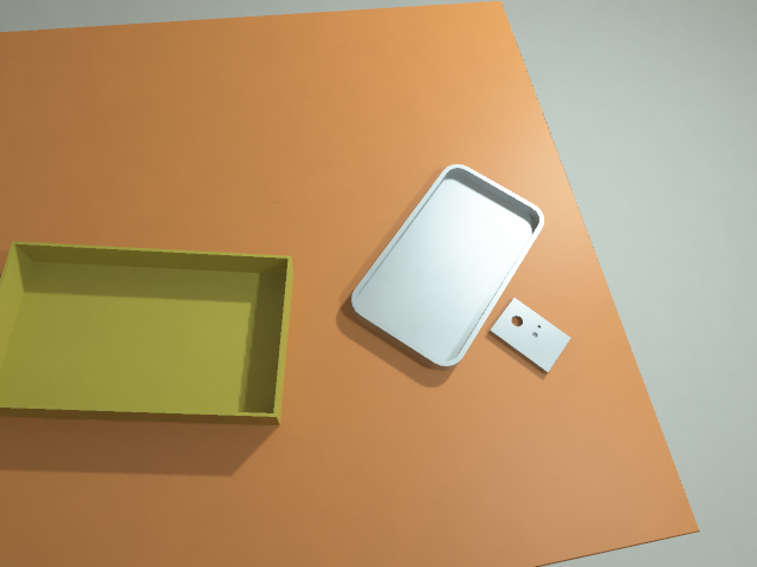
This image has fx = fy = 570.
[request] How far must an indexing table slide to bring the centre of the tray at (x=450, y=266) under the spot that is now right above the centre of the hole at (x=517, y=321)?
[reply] around 142 mm
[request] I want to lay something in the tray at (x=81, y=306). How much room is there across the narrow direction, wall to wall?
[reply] around 229 mm
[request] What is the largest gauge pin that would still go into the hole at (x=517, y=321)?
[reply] around 19 mm
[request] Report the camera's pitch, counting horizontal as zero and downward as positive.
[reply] around 65°
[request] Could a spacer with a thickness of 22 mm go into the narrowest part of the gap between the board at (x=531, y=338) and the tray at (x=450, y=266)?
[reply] no
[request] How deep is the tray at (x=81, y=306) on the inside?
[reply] around 57 mm
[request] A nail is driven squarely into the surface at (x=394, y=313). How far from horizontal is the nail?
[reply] around 90°
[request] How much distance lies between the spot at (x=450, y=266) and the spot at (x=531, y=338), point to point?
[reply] around 171 mm
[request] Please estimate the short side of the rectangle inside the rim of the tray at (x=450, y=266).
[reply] around 178 mm
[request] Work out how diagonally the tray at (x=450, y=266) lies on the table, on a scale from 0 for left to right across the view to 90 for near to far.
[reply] around 57°
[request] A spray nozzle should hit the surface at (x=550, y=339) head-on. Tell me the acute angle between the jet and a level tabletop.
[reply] around 90°
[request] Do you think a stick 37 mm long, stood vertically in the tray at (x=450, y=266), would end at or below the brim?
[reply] no
